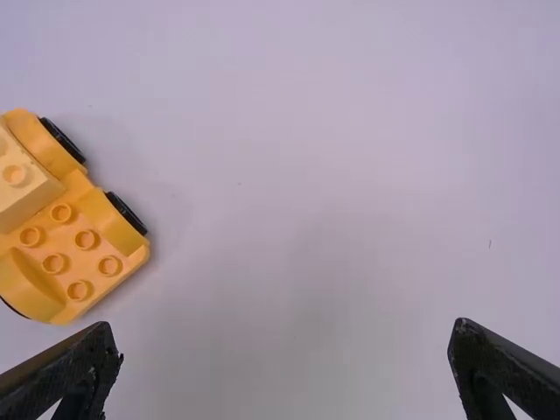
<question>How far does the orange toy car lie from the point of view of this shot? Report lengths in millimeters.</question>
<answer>151</answer>
